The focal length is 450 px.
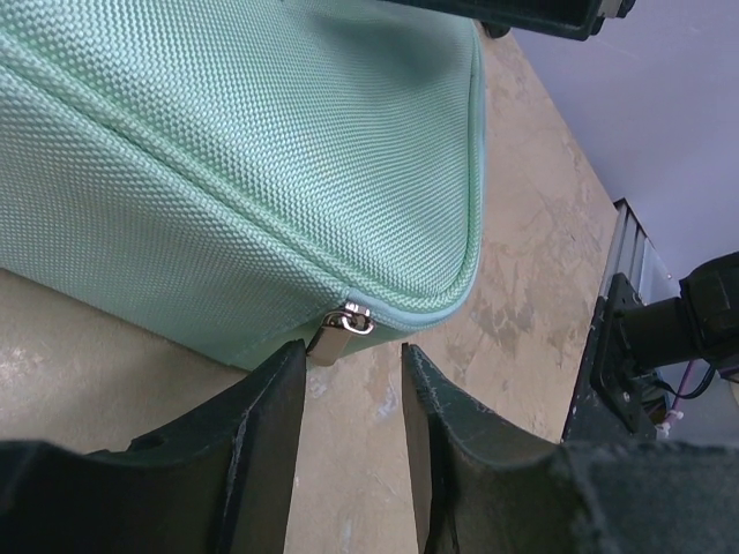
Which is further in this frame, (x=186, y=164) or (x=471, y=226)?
(x=471, y=226)

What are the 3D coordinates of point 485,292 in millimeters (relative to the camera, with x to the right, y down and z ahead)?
(82, 9, 342)

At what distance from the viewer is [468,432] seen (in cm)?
7.9

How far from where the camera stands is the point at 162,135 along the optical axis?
10.3 centimetres

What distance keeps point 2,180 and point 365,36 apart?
0.128 meters

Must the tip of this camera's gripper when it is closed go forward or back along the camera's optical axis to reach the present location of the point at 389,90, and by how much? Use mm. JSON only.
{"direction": "forward", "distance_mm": 22}

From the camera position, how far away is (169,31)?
10.6 cm

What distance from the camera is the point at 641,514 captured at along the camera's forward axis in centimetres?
3.1

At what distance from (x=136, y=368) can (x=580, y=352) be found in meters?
0.376

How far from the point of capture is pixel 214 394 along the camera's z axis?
18.1cm

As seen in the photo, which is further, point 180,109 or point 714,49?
point 714,49

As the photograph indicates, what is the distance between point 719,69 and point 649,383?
0.405m

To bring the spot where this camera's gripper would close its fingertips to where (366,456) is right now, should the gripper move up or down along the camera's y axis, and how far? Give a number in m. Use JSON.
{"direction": "down", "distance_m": 0.062}

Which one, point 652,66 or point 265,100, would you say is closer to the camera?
point 265,100

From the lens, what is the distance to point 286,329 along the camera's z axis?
0.143 metres

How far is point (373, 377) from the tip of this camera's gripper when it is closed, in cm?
9.6

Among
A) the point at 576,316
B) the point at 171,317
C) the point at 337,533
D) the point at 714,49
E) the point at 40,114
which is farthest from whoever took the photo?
the point at 714,49

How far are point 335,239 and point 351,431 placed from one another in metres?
0.127

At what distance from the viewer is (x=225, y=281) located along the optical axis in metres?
0.127

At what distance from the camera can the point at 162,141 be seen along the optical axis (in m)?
0.101

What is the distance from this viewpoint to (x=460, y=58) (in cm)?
22.2

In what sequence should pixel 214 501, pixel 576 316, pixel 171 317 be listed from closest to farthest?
1. pixel 214 501
2. pixel 171 317
3. pixel 576 316

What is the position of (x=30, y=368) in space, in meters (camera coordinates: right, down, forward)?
(-0.113, 0.029, 0.145)

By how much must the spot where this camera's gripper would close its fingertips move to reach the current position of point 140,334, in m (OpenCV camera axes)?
(-0.082, -0.004, 0.022)

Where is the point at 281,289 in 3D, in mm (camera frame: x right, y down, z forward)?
(-26, 2, 124)

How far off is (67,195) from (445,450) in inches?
4.07

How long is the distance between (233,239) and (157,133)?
0.029 meters
